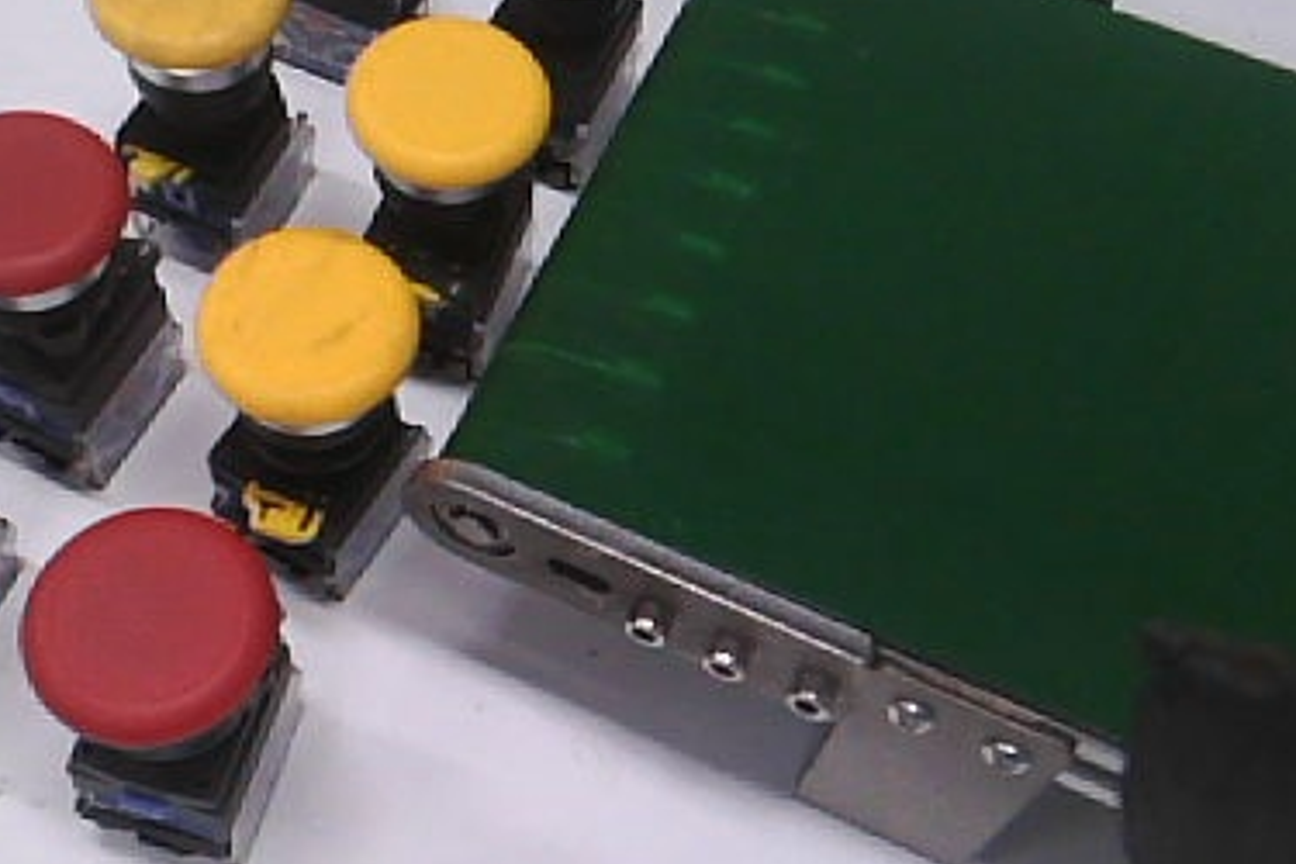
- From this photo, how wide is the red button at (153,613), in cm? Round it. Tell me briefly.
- The physical width of the red button at (153,613) comes out to 4 centimeters.
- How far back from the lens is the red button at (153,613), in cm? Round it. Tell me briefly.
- The camera is separated from the red button at (153,613) by 26 centimeters.
